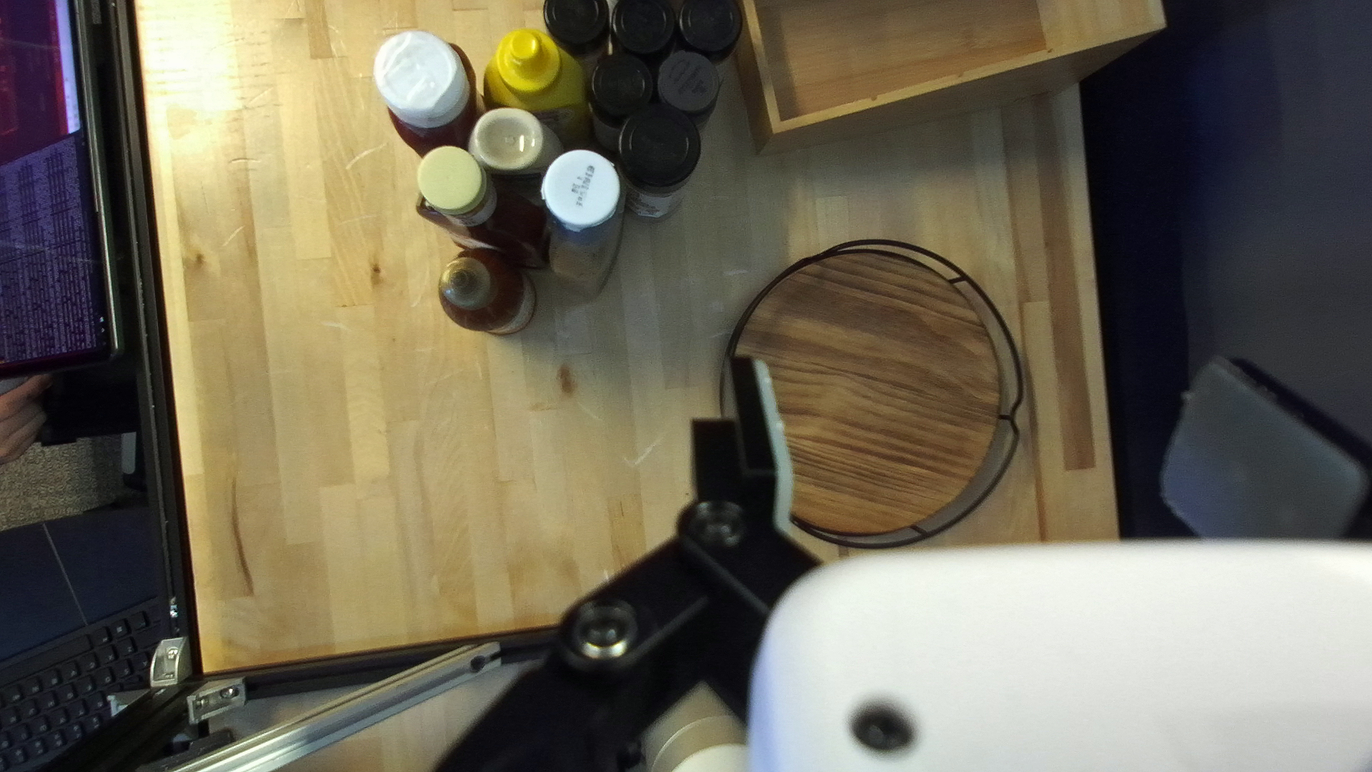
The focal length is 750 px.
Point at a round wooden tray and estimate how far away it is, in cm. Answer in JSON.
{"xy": [865, 331], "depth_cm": 60.7}
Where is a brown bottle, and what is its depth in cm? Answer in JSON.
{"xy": [488, 299], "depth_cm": 46.6}
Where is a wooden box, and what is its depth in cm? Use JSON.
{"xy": [854, 65], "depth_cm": 62.4}
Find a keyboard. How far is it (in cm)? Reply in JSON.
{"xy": [93, 665], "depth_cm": 75.5}
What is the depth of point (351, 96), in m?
0.600
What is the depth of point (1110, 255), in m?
0.849
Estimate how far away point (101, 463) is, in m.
1.385
